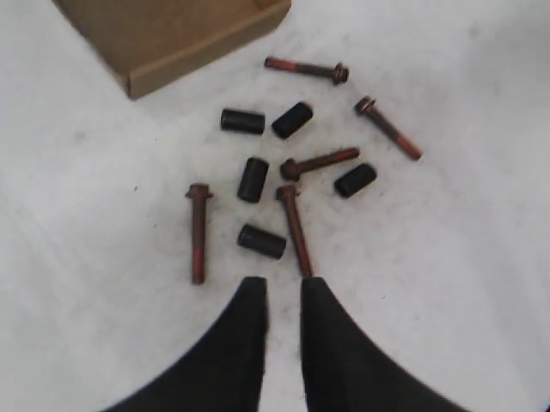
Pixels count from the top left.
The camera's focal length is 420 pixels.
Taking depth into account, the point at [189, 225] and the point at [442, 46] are 314 mm apart.
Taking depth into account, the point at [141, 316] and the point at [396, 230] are 214 mm apart.
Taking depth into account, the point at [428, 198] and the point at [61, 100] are 311 mm apart.
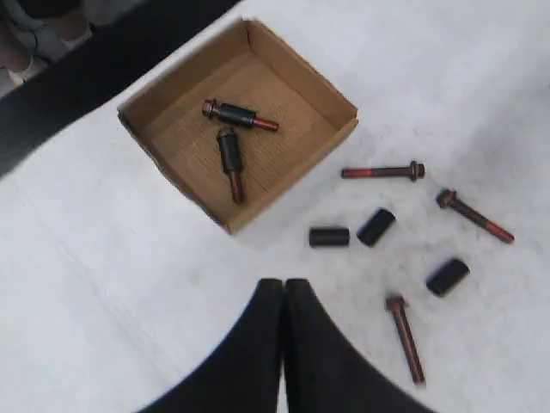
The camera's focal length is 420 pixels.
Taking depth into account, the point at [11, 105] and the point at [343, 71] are 309 mm apart.
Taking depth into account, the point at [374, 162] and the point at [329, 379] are 329 mm apart.
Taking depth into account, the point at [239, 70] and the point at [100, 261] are 212 mm apart.
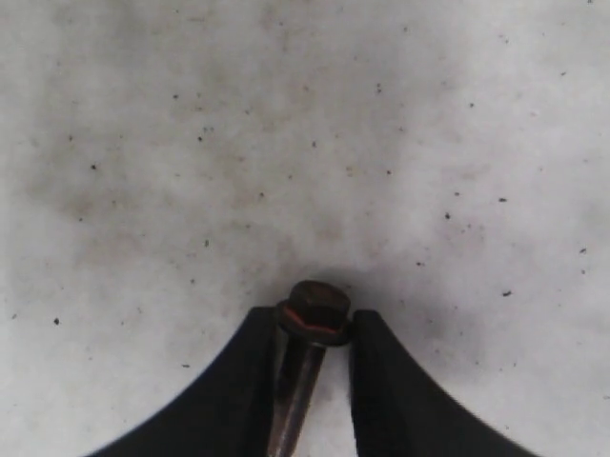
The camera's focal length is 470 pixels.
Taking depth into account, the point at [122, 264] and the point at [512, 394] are 113 mm apart.
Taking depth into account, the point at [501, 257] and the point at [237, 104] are 79 mm apart.
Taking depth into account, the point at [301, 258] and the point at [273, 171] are 25 mm apart.
